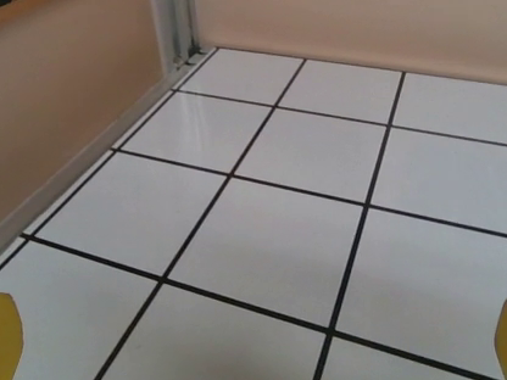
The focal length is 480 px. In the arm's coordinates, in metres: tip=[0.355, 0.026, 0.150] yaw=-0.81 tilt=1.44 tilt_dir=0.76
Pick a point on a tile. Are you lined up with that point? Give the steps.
Tile: at (206, 365)
Where the gripper would land if lowered vertically: below the picture
Error right in the picture ~ -0.028 m
Error up in the picture ~ 0.076 m
Picture right, in the arm's axes = (cos(yaw), sin(yaw)) = (cos(-0.81), sin(-0.81)) = (0.689, -0.724)
Picture up, in the arm's axes = (-sin(yaw), cos(yaw)) = (0.724, 0.689)
Move = error right * picture right + error up * picture up = -0.028 * (0.689, -0.724) + 0.076 * (0.724, 0.689) = (0.036, 0.073) m
Target = tip + move = (0.355, 0.026) + (0.036, 0.073) = (0.391, 0.099) m
Length of the move = sqrt(0.036**2 + 0.073**2) = 0.081 m
Lined up (within 0.02 m)? 0.081 >= 0.02, so no
